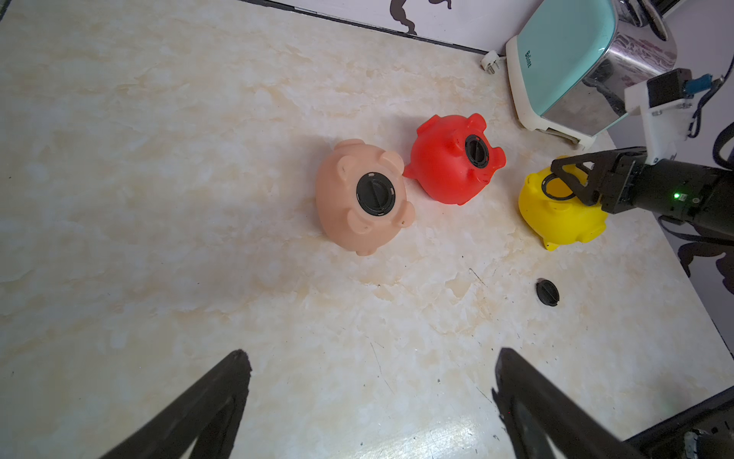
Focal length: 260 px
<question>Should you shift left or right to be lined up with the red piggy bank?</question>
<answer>Right.</answer>
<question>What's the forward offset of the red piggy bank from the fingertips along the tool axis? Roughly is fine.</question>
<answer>25 cm.</answer>
